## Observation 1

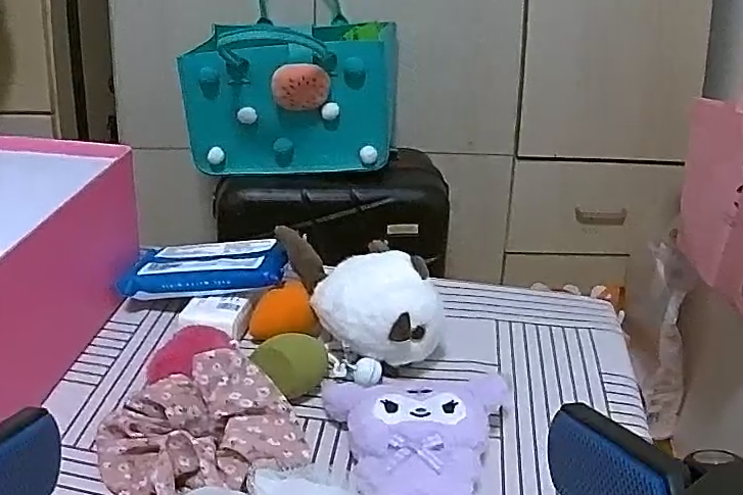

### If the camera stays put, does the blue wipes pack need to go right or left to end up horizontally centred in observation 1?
right

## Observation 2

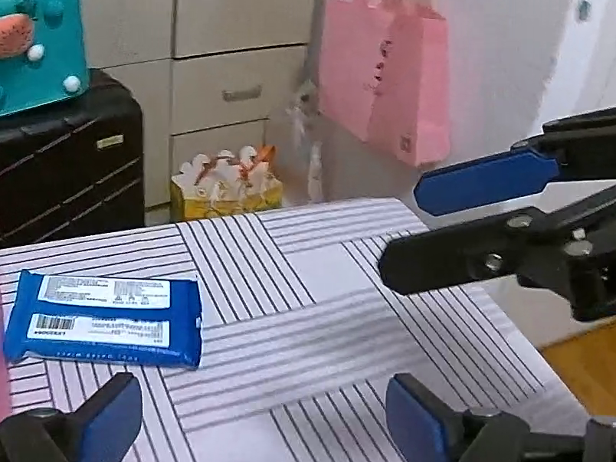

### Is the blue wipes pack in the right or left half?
left

